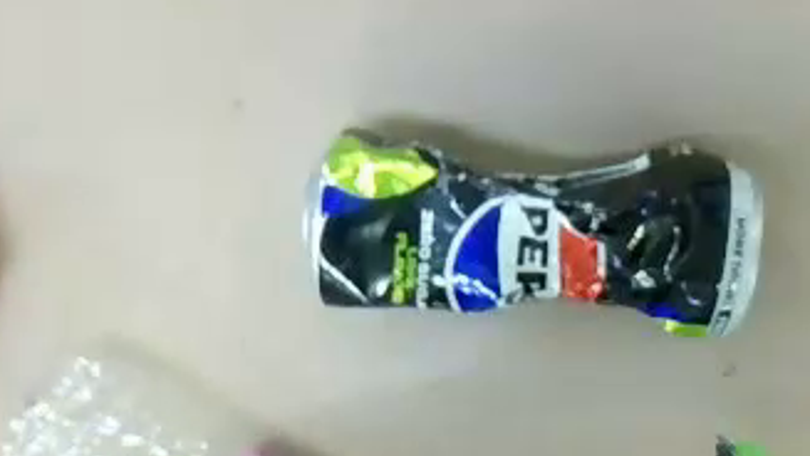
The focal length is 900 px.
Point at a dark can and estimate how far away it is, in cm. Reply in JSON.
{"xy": [655, 231], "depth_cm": 24.6}
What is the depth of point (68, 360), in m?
0.331
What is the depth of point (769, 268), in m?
0.292
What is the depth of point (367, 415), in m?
0.318
